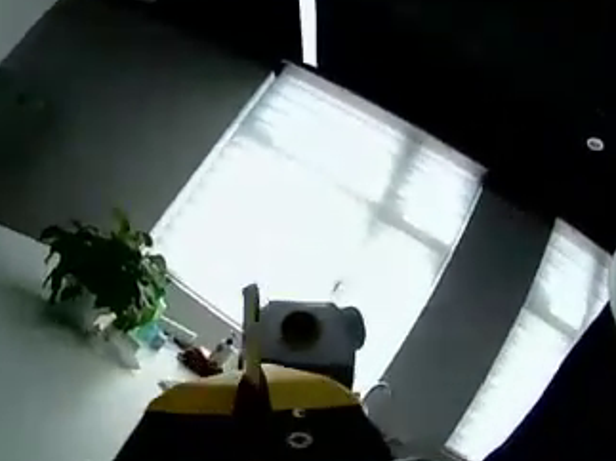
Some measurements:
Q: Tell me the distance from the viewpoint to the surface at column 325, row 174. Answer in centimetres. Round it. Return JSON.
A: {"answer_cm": 277}
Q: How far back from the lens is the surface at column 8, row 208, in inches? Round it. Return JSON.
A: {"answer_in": 100}
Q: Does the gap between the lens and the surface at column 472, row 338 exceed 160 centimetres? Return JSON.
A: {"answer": true}
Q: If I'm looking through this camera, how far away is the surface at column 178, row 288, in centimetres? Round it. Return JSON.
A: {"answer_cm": 253}
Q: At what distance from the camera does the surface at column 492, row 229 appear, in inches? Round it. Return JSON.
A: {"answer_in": 105}
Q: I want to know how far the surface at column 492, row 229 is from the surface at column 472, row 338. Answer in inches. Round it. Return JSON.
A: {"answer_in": 30}
